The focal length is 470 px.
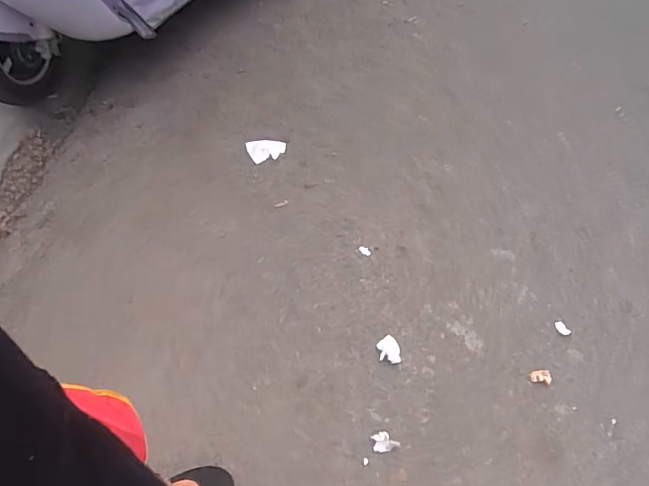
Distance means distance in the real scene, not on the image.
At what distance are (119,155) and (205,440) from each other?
3.712 ft

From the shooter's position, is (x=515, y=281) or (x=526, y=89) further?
(x=526, y=89)

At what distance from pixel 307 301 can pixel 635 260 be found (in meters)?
1.00

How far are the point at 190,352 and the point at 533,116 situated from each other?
145.8 centimetres

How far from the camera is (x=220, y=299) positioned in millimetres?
1408

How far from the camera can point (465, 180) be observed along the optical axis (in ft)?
5.21

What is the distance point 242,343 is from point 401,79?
126.1 centimetres

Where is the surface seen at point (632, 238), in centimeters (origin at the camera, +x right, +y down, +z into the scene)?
(96.5, -1.4, 145.0)

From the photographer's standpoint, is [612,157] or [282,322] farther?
[612,157]

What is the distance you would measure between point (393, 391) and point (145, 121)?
135.5 cm

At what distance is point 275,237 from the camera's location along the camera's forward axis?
154.0 centimetres

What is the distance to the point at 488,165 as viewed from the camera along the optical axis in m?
1.61

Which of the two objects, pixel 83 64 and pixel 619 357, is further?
pixel 83 64

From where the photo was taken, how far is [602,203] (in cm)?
151.1

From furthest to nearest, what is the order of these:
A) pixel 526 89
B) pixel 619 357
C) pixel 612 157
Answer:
pixel 526 89
pixel 612 157
pixel 619 357

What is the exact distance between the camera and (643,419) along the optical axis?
1152mm

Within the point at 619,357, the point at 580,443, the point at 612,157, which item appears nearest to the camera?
the point at 580,443

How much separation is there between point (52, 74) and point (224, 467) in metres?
1.42

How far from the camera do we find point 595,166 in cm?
160.5

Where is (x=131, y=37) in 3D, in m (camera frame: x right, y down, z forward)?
(-0.691, -0.738, 1.694)

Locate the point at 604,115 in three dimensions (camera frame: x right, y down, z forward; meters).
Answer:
(1.053, -0.480, 1.740)

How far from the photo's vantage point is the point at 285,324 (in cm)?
135.0

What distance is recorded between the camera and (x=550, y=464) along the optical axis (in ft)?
3.62
